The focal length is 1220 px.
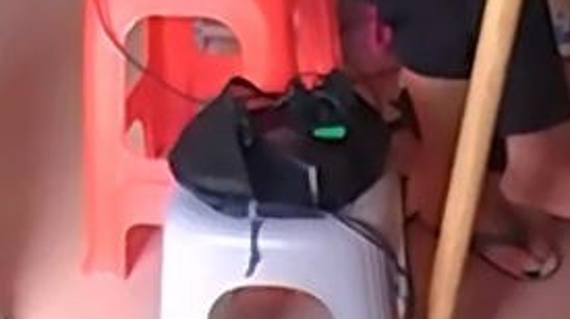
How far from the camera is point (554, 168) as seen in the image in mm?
1801

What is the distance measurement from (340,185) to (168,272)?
0.233 metres

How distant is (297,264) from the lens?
4.403ft

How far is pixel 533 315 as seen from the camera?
1.760 metres

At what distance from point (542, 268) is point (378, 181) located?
0.474 meters

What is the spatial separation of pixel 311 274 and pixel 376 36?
1.049 metres

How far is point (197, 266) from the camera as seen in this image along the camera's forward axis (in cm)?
140.6

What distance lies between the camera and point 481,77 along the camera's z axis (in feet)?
4.575

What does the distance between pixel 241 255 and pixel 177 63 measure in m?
0.544

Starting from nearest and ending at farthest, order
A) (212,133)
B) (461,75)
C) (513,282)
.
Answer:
(212,133), (461,75), (513,282)

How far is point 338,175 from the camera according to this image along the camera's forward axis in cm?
139.2

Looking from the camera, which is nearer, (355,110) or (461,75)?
(355,110)

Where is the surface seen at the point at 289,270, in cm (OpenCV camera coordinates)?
(0.5, 12.2, 133.8)

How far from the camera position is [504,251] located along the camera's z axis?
1.793 m

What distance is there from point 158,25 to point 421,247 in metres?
0.528

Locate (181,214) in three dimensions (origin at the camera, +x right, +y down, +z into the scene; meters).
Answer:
(-0.117, 0.062, 1.383)

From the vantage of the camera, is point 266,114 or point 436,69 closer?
point 266,114

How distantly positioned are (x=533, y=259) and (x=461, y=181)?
1.170 feet

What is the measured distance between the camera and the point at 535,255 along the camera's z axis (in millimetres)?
1779

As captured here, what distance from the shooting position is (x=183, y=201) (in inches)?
53.77

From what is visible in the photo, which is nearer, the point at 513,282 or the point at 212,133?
the point at 212,133

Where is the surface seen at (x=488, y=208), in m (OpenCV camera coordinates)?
(0.306, 0.073, 1.838)

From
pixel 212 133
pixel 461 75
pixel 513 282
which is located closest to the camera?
pixel 212 133
